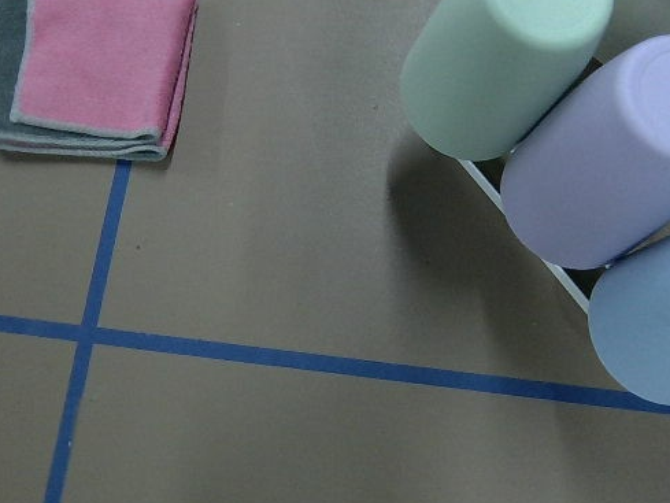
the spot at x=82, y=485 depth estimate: 37.1 cm
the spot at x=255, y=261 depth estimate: 39.2 cm
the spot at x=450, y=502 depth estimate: 35.0 cm
